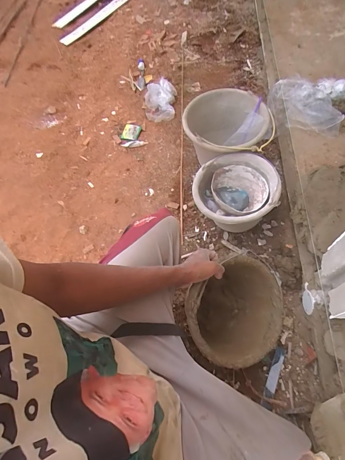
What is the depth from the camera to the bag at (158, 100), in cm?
120.4
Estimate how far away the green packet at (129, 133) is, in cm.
119.0
